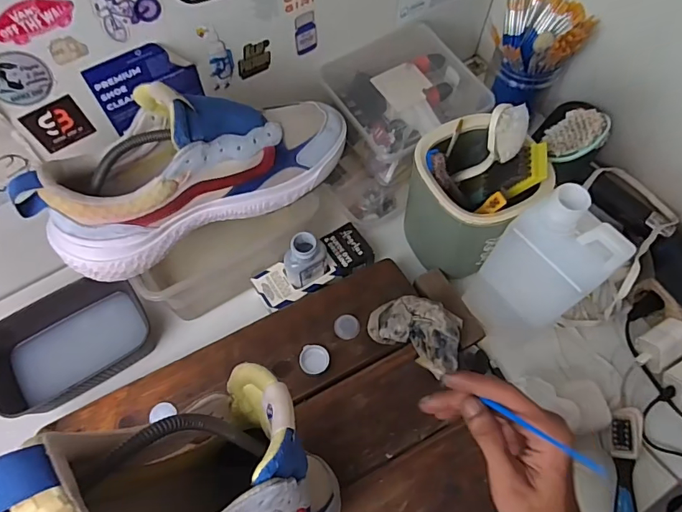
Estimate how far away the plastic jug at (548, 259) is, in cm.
43.3
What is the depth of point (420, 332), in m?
0.46
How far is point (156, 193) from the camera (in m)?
0.37
